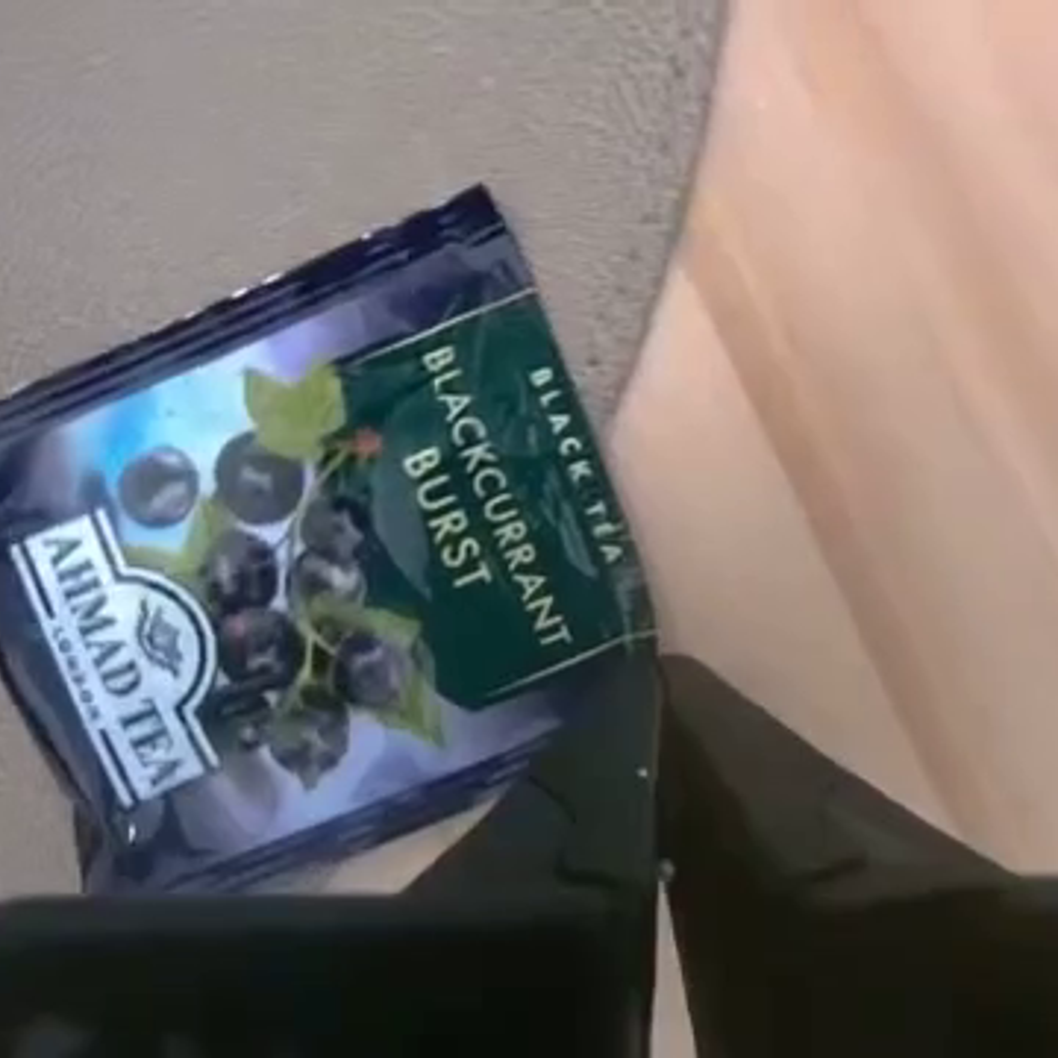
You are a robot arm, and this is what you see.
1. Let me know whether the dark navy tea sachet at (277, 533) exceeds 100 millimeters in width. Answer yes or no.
no
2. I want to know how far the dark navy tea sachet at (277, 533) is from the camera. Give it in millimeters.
101
